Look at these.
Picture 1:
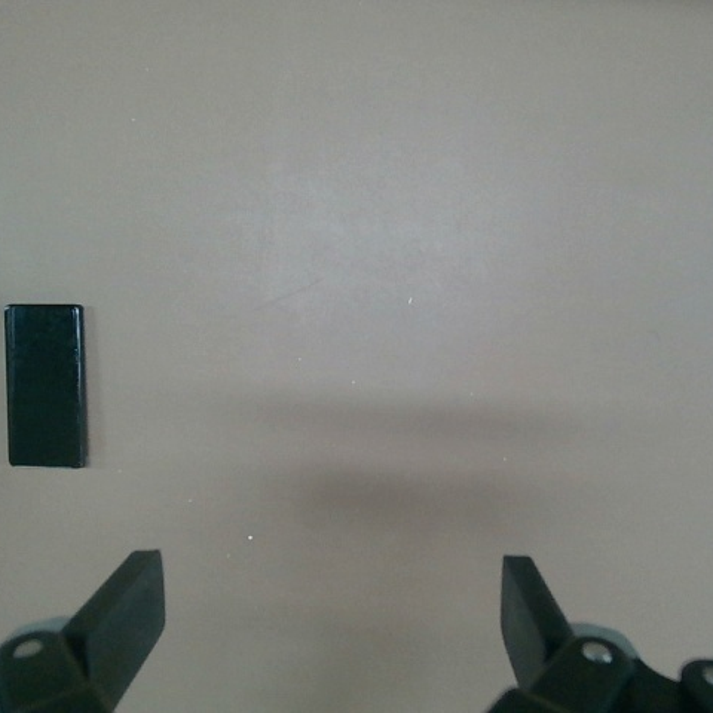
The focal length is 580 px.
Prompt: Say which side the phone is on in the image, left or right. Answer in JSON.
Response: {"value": "left"}

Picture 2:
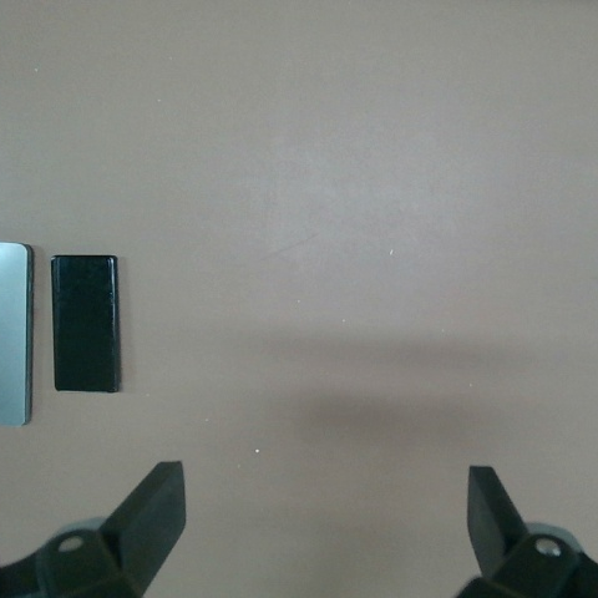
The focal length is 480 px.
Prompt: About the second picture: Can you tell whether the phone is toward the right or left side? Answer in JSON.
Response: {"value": "left"}

